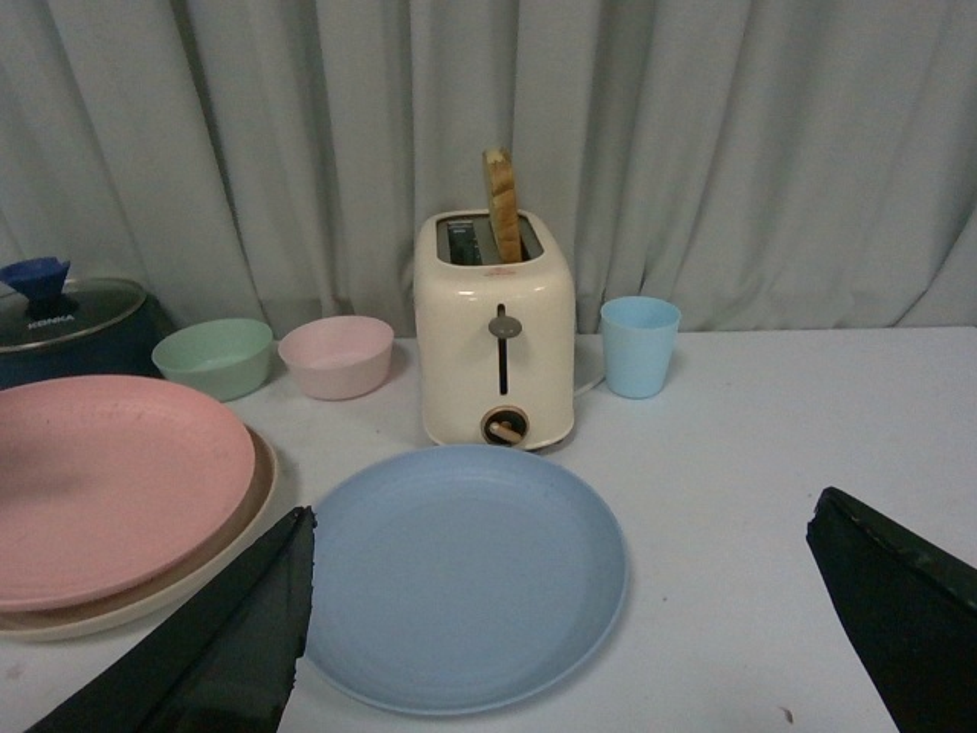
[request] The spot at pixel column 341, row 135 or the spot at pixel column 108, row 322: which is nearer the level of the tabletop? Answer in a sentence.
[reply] Of the spot at pixel column 341, row 135 and the spot at pixel column 108, row 322, the spot at pixel column 108, row 322 is lower.
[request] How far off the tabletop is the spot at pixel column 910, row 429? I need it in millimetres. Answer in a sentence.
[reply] The spot at pixel column 910, row 429 is 0 millimetres above the tabletop.
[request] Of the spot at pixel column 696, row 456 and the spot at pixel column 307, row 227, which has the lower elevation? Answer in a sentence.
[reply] The one that's lower is the spot at pixel column 696, row 456.
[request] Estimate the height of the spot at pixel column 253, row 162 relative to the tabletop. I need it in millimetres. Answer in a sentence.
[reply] Measured up from the tabletop, the spot at pixel column 253, row 162 is at 211 millimetres.
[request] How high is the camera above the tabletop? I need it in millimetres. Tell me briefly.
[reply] The camera is 333 millimetres above the tabletop.
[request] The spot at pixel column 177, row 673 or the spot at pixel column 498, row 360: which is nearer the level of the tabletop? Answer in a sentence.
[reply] Of the spot at pixel column 177, row 673 and the spot at pixel column 498, row 360, the spot at pixel column 498, row 360 is lower.
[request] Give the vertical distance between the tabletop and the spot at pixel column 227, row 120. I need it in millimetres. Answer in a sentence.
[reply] Measured up from the tabletop, the spot at pixel column 227, row 120 is at 251 millimetres.
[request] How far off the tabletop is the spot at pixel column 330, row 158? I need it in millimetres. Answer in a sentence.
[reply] Measured up from the tabletop, the spot at pixel column 330, row 158 is at 214 millimetres.
